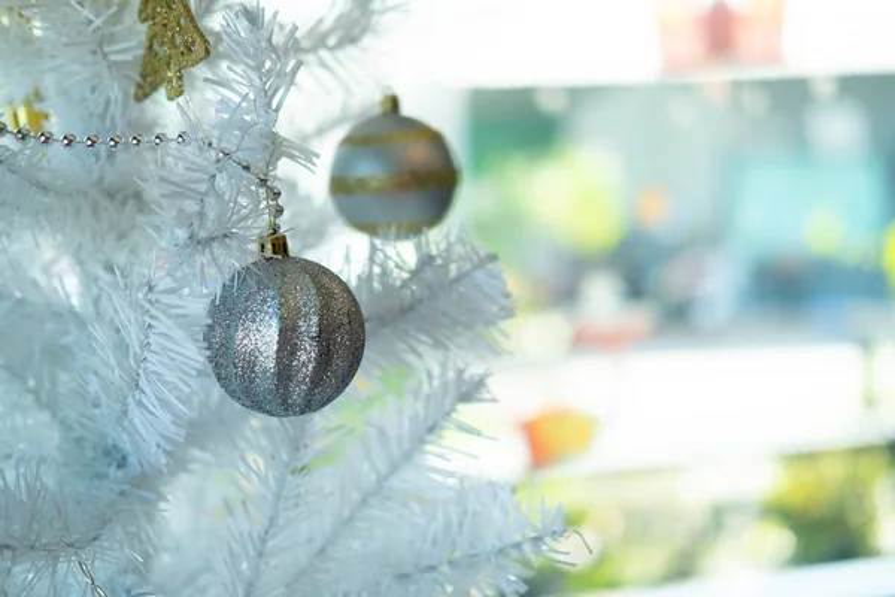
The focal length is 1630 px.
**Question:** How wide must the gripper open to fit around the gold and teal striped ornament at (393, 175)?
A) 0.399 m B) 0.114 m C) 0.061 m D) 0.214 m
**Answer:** C

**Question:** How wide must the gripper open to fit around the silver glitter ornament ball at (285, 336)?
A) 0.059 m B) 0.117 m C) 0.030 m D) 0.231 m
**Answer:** A

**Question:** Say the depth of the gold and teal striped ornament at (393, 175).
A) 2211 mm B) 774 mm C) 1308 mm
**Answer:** B

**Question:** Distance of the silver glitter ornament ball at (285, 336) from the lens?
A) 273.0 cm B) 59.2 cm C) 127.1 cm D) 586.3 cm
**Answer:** B

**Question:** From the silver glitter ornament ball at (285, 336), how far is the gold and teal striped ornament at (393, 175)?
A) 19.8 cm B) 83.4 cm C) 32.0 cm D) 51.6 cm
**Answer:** A

